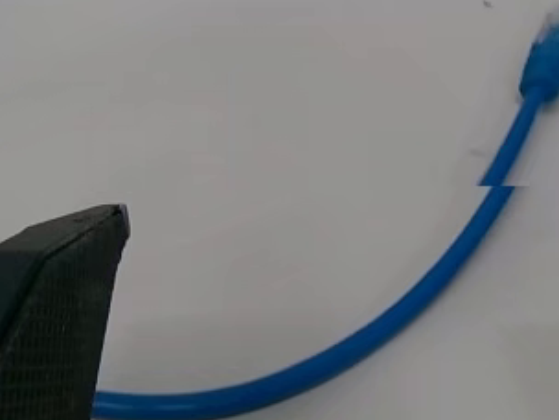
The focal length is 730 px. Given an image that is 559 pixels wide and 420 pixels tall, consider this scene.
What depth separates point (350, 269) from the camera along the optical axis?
15.8 cm

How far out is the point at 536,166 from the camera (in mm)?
179

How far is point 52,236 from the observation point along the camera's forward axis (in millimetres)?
84

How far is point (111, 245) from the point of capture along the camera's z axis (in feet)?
0.315

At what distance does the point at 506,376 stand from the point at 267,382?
0.047 metres

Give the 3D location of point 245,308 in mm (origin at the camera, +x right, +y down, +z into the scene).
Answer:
(-7, 20, 150)

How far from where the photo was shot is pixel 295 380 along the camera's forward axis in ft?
0.452

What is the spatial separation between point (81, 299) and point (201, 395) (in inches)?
2.20

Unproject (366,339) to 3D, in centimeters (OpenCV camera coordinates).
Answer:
(1.7, 2.5, 14.3)

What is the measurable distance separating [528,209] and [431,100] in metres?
0.041

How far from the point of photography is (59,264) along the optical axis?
0.078 meters

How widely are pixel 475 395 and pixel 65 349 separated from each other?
0.288 ft

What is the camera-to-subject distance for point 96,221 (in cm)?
9.2

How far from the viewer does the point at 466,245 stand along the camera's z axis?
156mm

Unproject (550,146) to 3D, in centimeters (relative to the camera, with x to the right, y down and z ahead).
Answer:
(7.0, -1.6, 18.3)

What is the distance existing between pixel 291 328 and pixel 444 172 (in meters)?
0.058

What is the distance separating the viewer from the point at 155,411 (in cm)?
13.2

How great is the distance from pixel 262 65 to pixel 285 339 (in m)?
0.084
